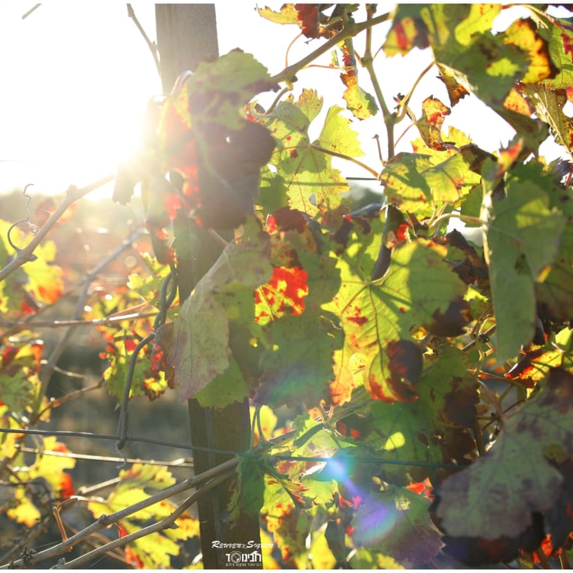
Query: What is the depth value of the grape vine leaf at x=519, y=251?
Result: roughly 61.2 centimetres
